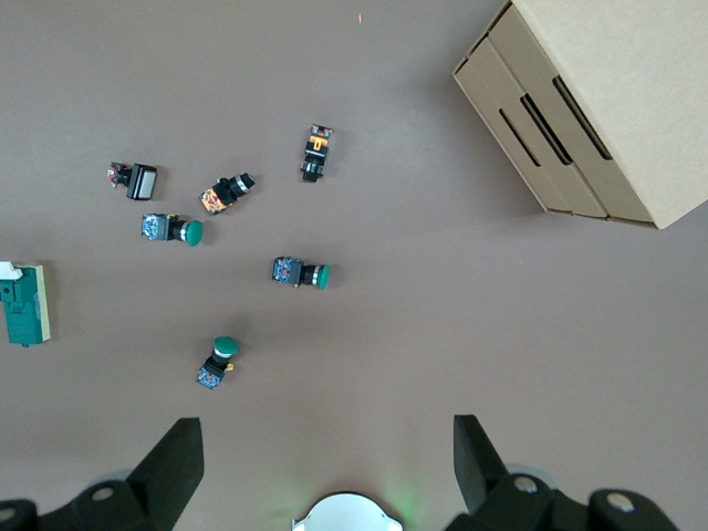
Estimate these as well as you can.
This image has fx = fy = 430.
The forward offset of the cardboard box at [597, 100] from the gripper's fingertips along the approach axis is 21.6 cm.
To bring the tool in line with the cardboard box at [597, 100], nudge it right.
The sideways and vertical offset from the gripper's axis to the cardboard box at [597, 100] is 21.7 cm to the right and 17.8 cm up.
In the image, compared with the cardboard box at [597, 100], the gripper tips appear lower.
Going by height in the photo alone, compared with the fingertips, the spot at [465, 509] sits lower.
